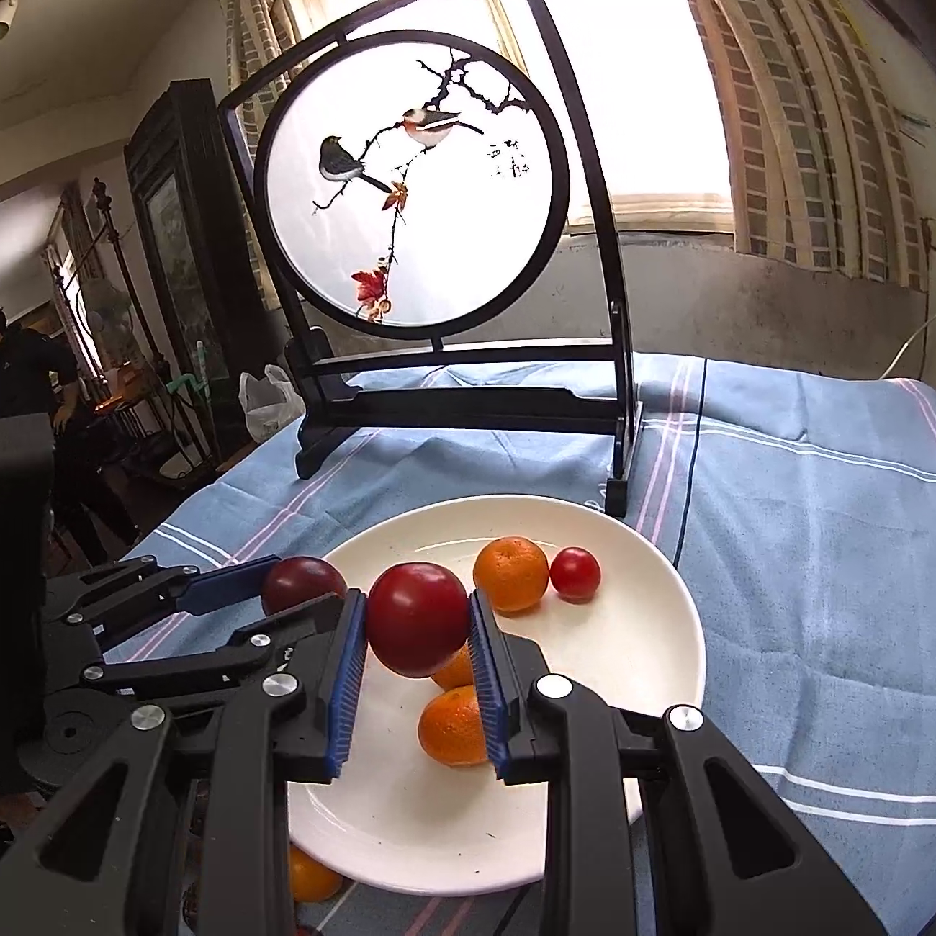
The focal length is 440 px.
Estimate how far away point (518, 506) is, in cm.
30.4
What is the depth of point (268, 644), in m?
0.142
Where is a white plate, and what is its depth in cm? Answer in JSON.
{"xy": [409, 824], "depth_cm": 16.5}
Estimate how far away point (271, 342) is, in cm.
153.9
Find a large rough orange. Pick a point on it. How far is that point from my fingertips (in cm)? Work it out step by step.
Where the fingertips would meet: at (422, 612), depth ~ 12.9 cm
Large rough orange: at (509, 570), depth ~ 24.4 cm
Ahead = object depth - fingertip depth = 24.4 - 12.9 = 11.5 cm
Right of the fingertips ~ 5.0 cm
Down from the fingertips ~ 0.9 cm
Distance = sqrt(ahead**2 + right**2 + down**2) = sqrt(11.5**2 + 5.0**2 + 0.9**2) = 12.6 cm
